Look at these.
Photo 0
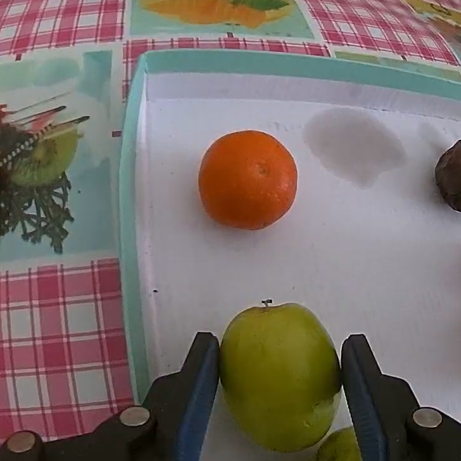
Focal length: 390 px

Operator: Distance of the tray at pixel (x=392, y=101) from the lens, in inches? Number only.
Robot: 8.5
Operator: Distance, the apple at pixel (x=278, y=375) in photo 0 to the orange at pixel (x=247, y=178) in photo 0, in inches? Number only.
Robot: 2.8
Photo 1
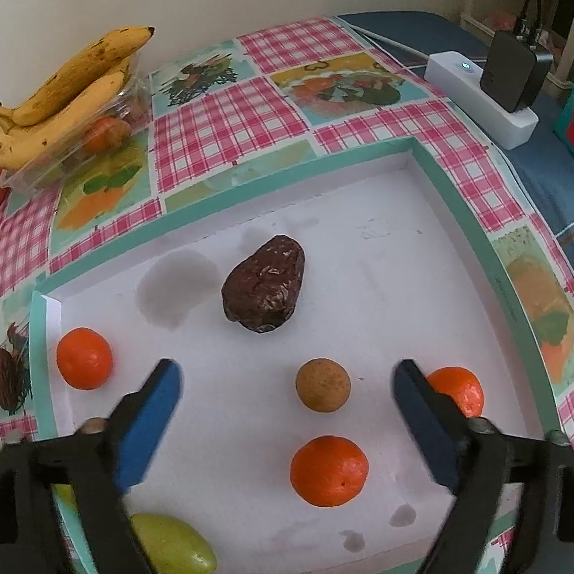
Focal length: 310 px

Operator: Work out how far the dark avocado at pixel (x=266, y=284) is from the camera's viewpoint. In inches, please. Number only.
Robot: 5.8
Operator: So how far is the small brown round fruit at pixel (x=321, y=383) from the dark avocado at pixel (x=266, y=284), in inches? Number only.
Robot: 2.1
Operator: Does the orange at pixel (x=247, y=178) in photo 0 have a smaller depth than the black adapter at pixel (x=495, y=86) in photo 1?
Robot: yes
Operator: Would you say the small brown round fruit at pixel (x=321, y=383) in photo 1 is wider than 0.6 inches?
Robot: yes
